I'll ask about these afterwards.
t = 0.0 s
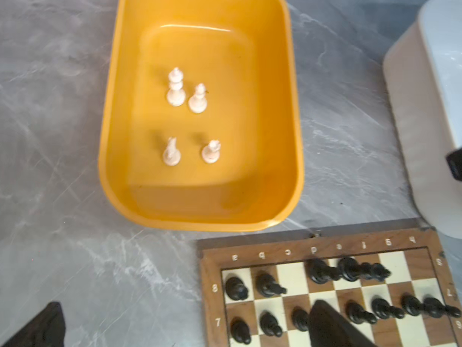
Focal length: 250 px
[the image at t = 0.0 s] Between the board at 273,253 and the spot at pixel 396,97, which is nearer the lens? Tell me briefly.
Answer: The nearer one is the board at 273,253.
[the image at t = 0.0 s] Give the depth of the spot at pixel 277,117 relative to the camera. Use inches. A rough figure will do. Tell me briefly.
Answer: Estimated at 10 inches.
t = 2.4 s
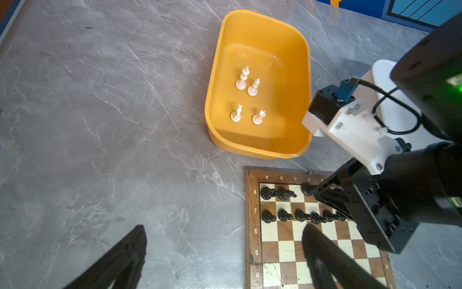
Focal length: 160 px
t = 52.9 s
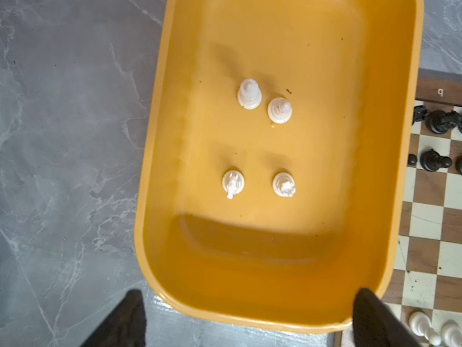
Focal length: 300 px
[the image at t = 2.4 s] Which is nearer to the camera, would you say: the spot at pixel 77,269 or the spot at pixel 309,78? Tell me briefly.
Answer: Pretty sure it's the spot at pixel 77,269.
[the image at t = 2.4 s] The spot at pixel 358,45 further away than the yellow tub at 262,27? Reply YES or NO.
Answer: YES
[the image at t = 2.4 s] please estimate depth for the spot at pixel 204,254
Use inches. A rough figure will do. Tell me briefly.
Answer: That's 9 inches.
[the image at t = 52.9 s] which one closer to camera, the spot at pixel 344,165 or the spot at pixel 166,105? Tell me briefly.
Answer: The nearer one is the spot at pixel 166,105.
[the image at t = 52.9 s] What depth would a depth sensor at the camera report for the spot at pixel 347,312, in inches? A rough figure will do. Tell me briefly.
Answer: Estimated at 8 inches.
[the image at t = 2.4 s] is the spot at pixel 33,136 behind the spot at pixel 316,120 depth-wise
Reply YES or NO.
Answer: YES
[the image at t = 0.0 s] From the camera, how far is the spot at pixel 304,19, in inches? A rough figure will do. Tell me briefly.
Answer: Maybe 14 inches.
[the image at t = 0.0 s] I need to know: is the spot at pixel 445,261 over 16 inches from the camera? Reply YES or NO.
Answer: NO
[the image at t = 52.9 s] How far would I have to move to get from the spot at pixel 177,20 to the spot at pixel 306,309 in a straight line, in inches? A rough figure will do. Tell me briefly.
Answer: Straight line: 8 inches.
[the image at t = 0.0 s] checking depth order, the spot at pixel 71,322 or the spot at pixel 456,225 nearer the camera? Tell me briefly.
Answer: Closer: the spot at pixel 71,322
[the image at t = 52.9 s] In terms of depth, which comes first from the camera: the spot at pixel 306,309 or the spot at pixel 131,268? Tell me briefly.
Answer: The spot at pixel 306,309 is closer to the camera.
